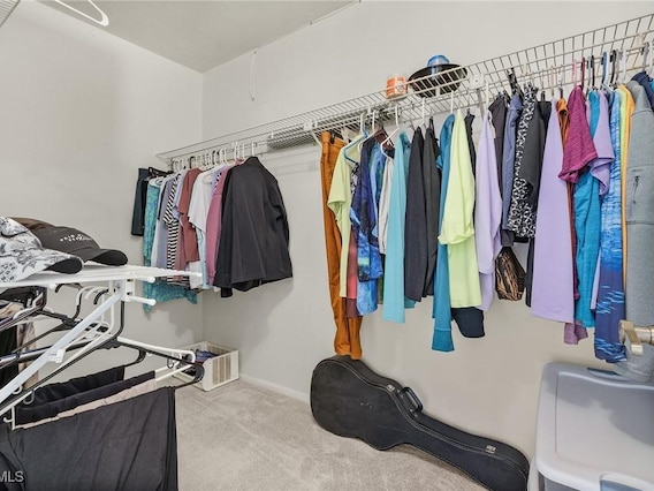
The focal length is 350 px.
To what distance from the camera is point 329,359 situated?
2.03 meters

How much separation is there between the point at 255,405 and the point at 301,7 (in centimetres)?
254

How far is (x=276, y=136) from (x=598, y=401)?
2010 millimetres

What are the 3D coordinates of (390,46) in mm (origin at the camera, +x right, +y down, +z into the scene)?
(359, -1128, 1979)

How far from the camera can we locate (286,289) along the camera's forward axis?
2.42m

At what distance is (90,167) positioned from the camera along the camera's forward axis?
229cm

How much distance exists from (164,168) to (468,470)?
110 inches

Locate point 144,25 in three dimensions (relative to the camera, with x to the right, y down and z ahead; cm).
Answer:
(-123, -148, 227)

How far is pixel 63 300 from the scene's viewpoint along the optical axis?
214cm

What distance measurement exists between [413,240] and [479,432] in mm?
1119

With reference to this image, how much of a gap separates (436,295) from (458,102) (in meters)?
0.97

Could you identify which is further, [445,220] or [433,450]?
[433,450]

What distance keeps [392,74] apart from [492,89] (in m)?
0.56

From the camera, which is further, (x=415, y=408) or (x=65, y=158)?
(x=65, y=158)

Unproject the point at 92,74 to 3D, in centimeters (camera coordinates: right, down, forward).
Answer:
(-160, -116, 229)

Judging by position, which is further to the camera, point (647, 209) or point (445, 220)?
point (445, 220)

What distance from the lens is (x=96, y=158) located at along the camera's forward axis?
231cm

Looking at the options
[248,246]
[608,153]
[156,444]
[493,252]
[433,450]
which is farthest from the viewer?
[248,246]

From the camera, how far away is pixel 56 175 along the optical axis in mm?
2129

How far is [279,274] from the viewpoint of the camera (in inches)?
85.5

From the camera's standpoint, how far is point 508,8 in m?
1.65

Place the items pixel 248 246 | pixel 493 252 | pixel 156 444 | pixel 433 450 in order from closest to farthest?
pixel 156 444, pixel 493 252, pixel 433 450, pixel 248 246

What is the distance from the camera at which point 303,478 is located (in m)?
1.57
